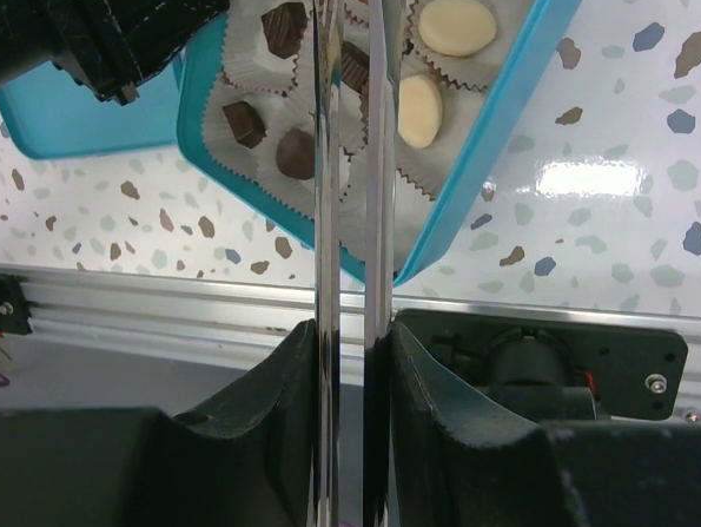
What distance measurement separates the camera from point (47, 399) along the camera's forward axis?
560mm

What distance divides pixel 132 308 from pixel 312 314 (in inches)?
7.59

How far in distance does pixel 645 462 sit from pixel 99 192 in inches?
18.09

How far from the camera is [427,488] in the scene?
6.2 centimetres

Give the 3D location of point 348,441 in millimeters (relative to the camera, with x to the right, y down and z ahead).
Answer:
(-2, 162, 418)

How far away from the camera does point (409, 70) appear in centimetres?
25.3

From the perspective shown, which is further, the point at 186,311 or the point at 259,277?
the point at 186,311

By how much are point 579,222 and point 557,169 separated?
3.8 centimetres

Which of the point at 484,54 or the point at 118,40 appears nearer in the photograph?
the point at 118,40

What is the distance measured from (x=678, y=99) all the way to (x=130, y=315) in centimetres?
47.3

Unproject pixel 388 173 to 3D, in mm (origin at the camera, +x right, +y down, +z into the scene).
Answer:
(11, -25, 131)

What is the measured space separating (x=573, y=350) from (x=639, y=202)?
111mm

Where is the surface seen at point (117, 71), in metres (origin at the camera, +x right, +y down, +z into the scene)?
(-0.112, -0.092, 0.224)

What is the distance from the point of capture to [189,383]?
0.471 metres

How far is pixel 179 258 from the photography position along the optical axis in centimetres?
41.5

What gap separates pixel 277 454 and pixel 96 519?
4.1 centimetres

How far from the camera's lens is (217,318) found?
1.396ft

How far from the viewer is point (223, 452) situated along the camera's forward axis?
0.045 meters

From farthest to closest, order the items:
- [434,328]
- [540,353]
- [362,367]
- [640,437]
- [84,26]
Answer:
[362,367]
[434,328]
[540,353]
[84,26]
[640,437]

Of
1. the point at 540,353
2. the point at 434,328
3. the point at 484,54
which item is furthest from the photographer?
the point at 434,328

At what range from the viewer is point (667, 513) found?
0.094 ft

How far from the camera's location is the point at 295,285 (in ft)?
1.274

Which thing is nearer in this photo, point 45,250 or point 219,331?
point 219,331
